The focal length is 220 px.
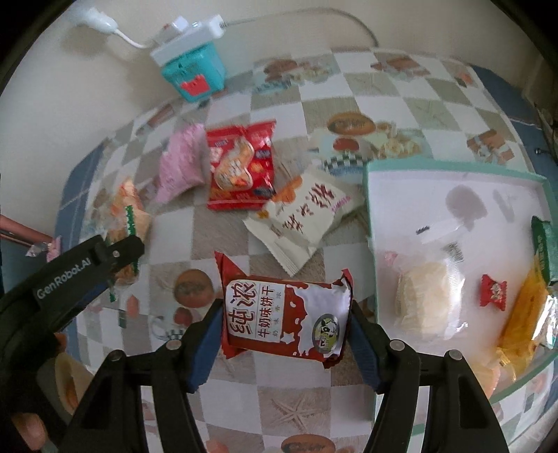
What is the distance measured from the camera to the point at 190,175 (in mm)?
197

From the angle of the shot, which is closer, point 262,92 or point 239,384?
point 239,384

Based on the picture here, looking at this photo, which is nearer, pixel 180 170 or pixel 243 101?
pixel 180 170

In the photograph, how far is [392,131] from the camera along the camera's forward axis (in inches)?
7.24

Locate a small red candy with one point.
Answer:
(493, 291)

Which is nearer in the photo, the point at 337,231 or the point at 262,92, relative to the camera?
the point at 337,231

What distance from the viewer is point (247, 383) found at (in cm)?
16.5

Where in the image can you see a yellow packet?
[523, 313]

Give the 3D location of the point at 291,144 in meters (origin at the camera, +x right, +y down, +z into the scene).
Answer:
(0.009, -0.105, 0.206)

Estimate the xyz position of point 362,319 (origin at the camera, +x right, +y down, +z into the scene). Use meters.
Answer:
(0.036, 0.034, 0.089)

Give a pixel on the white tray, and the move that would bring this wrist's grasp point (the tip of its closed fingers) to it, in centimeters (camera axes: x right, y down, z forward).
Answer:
(453, 181), offset (16.9, -10.0, 2.7)

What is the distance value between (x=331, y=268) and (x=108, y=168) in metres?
0.439

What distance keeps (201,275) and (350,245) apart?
141mm

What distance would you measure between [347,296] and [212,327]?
2.52 inches

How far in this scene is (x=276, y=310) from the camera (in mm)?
101

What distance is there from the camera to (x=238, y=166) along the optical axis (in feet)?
0.551

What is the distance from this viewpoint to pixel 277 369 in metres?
0.162

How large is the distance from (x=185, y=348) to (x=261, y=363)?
11.7 centimetres

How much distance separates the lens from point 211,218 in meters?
0.209

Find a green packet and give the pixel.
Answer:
[546,247]

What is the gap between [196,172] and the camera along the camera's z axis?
202 millimetres
